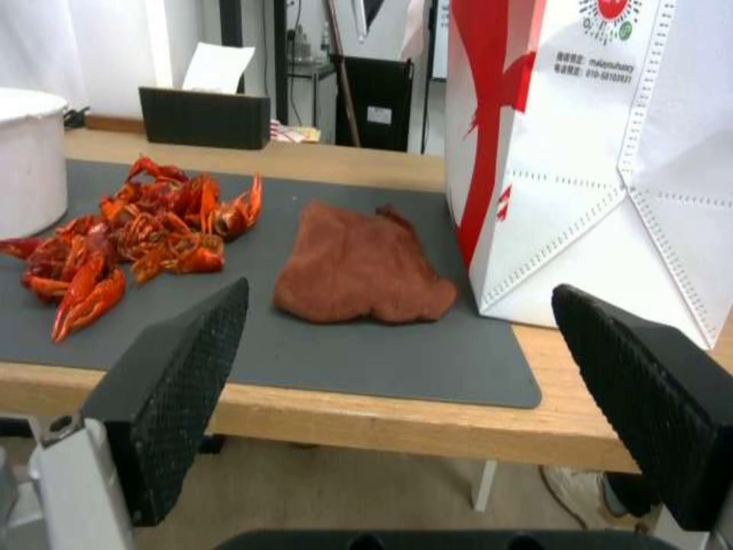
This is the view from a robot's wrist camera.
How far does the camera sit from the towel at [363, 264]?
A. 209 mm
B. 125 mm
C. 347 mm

C

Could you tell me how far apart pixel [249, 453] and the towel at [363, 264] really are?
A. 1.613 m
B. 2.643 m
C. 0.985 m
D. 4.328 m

C

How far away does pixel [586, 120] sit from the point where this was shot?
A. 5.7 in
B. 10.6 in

B

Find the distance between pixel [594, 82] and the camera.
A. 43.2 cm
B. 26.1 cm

B

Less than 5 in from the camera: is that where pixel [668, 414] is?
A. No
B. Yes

B

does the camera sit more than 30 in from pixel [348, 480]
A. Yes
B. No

A

